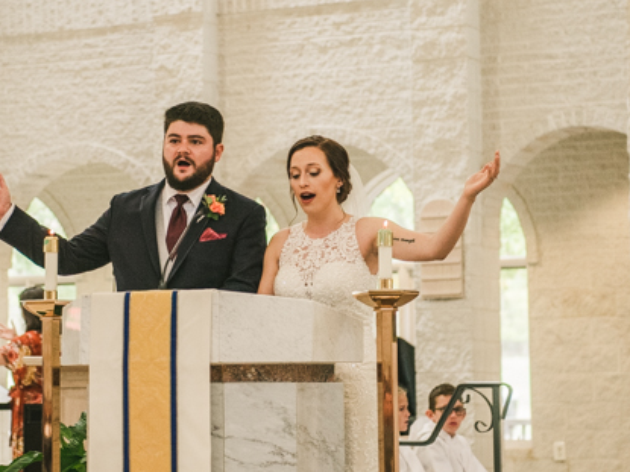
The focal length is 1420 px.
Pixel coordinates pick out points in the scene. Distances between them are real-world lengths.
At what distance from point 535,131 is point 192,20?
2861 mm

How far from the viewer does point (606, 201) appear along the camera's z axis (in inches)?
520

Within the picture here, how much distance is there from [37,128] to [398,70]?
3134mm

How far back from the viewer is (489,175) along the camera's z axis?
3.66 meters

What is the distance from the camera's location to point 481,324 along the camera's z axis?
1087cm

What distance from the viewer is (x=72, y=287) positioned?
52.7 feet

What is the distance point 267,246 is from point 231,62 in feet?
25.8

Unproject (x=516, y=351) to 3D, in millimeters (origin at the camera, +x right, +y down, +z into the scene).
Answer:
(1942, 1112, 13977)

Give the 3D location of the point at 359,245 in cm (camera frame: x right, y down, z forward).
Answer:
(12, 2, 392)

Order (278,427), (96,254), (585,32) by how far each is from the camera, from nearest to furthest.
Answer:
(278,427), (96,254), (585,32)

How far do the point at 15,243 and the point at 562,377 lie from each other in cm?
989

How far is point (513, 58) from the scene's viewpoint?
11074 millimetres

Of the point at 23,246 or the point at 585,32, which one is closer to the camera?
the point at 23,246

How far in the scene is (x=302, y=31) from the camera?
37.5ft

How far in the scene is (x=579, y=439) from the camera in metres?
13.0

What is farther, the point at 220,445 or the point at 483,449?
the point at 483,449

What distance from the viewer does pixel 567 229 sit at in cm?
1328

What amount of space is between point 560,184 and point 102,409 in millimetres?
10413

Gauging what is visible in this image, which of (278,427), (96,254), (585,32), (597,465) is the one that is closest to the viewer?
(278,427)

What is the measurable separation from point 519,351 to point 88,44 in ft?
17.0

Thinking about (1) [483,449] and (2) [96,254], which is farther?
(1) [483,449]

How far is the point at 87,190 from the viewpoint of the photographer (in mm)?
15248

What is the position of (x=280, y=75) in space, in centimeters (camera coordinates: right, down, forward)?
(-28, -130, 1149)
